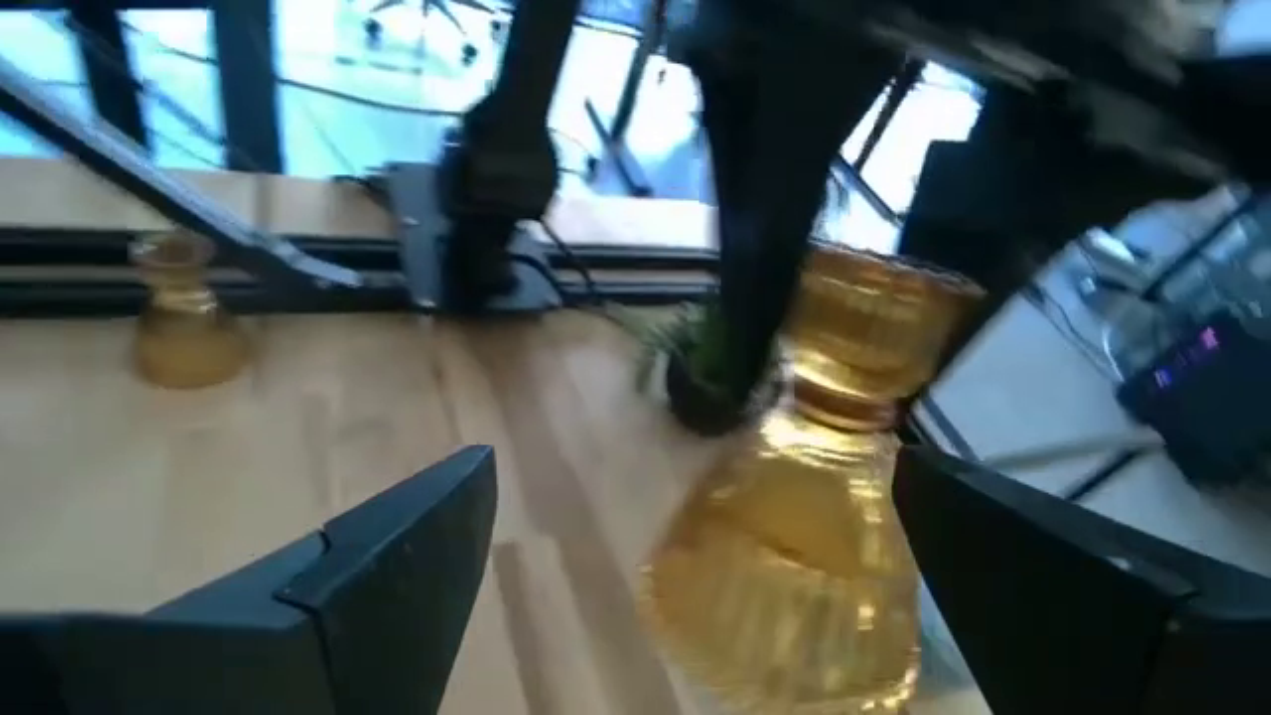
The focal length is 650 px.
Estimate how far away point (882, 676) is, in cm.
12.5
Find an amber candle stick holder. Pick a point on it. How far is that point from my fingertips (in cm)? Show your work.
Where the fingertips would meet: at (711, 469), depth ≈ 10.9 cm
Amber candle stick holder: at (191, 350), depth ≈ 41.8 cm
Forward = object depth − fingertip depth = 41.8 − 10.9 = 30.9 cm
Right of the fingertips ≈ -31.1 cm
Down from the fingertips ≈ -2.4 cm
Total distance = √(forward² + right² + down²) = √(30.9² + (-31.1)² + (-2.4)²) = 43.9 cm
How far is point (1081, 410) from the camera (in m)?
2.364
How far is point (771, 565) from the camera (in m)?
0.130
